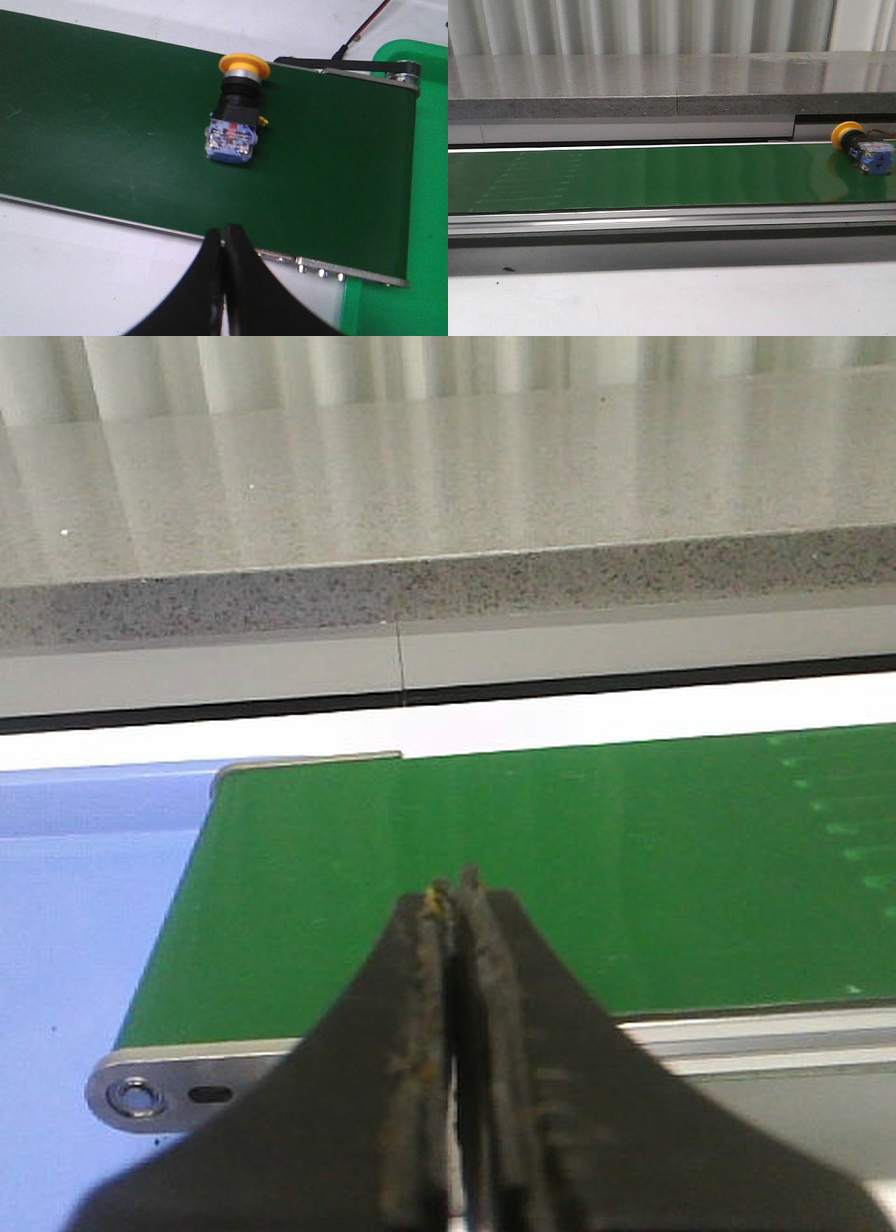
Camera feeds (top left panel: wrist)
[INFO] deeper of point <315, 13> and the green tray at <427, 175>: Point <315, 13>.
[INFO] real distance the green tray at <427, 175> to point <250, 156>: 19.4 centimeters.
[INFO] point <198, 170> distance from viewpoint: 25.7 centimeters.
